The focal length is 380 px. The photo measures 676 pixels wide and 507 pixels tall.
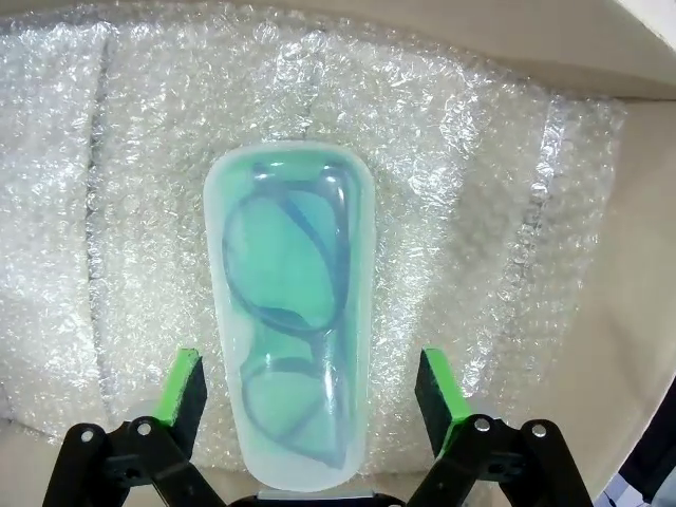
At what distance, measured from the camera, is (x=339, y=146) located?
14.5 cm

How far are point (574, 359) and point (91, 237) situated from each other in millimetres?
226

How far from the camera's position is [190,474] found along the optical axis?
0.243 ft

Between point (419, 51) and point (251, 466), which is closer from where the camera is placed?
point (419, 51)

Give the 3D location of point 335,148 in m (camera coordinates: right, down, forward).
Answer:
(-0.001, -0.042, 0.140)

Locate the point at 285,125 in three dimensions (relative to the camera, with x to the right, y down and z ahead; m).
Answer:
(-0.021, -0.054, 0.143)

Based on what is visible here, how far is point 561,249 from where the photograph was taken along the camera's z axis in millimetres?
157

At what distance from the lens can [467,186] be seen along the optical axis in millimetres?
161

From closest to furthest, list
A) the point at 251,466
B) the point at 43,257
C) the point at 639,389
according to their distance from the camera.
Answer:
1. the point at 639,389
2. the point at 43,257
3. the point at 251,466

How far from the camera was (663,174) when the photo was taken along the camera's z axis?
0.353 feet

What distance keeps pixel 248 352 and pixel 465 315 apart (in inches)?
4.17

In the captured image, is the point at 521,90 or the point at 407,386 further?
the point at 407,386

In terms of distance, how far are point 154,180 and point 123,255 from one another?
3.7 cm

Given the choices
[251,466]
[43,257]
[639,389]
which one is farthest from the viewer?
[251,466]

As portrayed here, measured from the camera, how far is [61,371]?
16.6 cm

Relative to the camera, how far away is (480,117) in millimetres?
150

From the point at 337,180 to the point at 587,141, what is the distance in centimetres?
11.5

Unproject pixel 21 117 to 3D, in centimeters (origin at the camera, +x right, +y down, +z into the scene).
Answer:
(-14.4, -6.5, 12.1)

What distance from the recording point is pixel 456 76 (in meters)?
0.143

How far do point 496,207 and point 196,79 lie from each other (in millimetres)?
141

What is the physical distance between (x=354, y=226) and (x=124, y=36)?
124mm

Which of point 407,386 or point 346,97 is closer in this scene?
point 346,97

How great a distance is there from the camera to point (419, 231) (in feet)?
0.545
